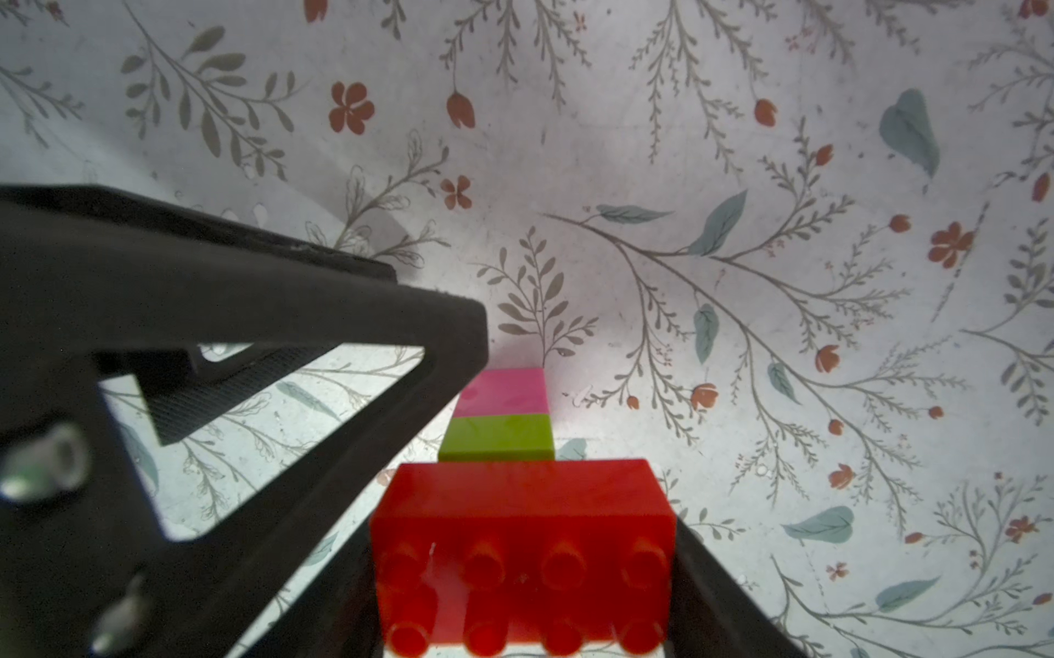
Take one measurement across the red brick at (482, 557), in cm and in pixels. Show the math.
Real size ≈ 5.8 cm
Opposite edges: (376, 559), (673, 556)
Size in the image = √((673 - 376)² + (559 - 556)²) = 297 px
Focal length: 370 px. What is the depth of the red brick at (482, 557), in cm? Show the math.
Distance from the camera = focal length × real size / size in the image = 370 × 5.8 / 297 = 7.2 cm
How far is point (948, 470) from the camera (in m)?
0.170
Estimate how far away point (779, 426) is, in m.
0.163
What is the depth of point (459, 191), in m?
0.139
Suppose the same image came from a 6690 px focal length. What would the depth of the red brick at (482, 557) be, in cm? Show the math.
Distance from the camera = focal length × real size / size in the image = 6690 × 5.8 / 297 = 130.6 cm
